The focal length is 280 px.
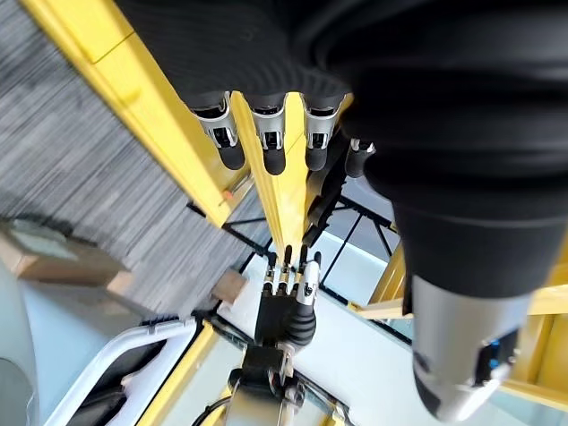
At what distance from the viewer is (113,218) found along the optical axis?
85.2 centimetres

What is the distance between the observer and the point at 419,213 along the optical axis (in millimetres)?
60

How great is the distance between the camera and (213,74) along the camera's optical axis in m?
0.082

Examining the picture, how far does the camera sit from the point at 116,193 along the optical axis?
2.693ft

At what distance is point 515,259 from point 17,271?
0.696 metres

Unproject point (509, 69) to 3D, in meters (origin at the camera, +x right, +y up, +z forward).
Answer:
(0.033, 0.021, 0.041)

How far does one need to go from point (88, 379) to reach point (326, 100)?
0.531 meters

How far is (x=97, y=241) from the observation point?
2.756ft

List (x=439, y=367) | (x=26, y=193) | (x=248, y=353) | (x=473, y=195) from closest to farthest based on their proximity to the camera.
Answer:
1. (x=473, y=195)
2. (x=439, y=367)
3. (x=248, y=353)
4. (x=26, y=193)

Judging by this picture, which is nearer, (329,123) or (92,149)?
(329,123)

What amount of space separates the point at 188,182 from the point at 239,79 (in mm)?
779

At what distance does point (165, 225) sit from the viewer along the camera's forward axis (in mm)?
1047

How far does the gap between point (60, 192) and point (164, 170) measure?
0.297 meters

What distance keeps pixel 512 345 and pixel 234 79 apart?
0.330 feet

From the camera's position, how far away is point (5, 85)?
52.4 cm

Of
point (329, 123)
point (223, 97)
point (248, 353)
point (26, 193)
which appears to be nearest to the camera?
point (223, 97)

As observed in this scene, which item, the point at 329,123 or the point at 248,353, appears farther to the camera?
the point at 248,353

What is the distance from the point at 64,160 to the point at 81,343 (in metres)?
0.439

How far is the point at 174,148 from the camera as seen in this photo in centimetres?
72.0

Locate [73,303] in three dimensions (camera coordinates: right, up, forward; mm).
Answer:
(-384, -167, 513)

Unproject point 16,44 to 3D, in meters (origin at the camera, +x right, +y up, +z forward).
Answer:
(-0.473, 0.298, 0.513)

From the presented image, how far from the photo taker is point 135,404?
0.661m

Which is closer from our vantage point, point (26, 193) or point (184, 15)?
point (184, 15)
